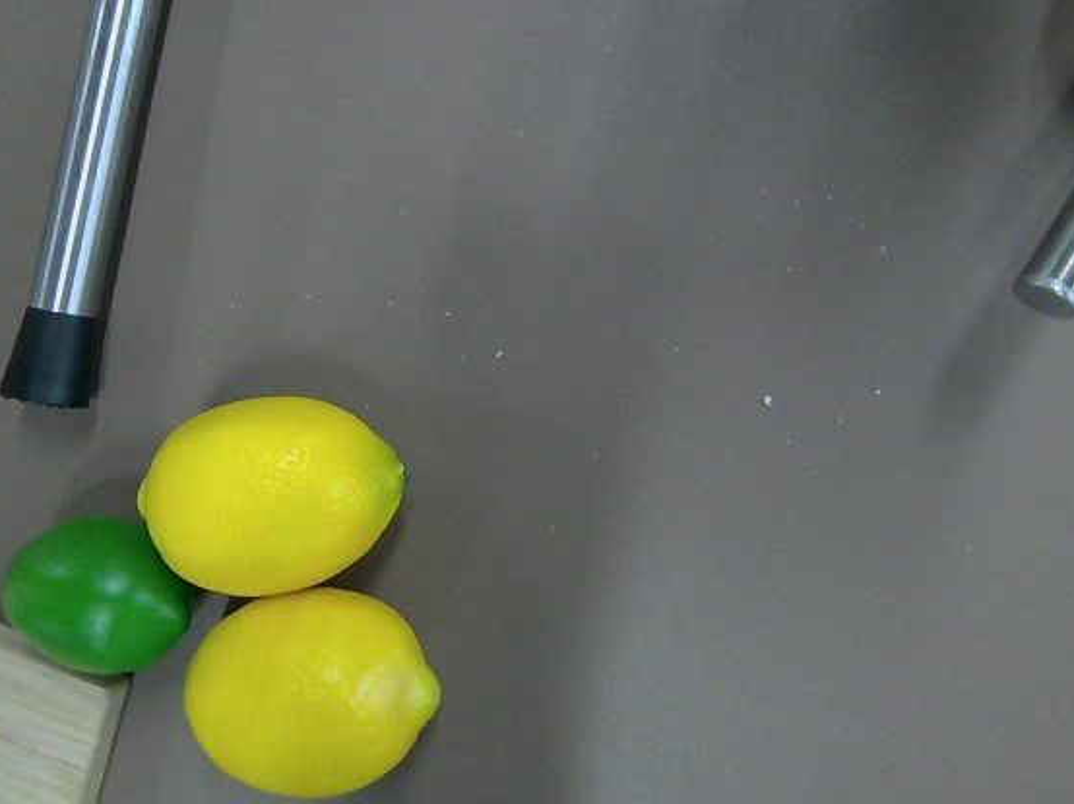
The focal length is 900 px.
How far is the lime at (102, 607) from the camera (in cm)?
31.8
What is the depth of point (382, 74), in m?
0.34
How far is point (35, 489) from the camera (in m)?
0.36
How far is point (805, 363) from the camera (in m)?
0.32
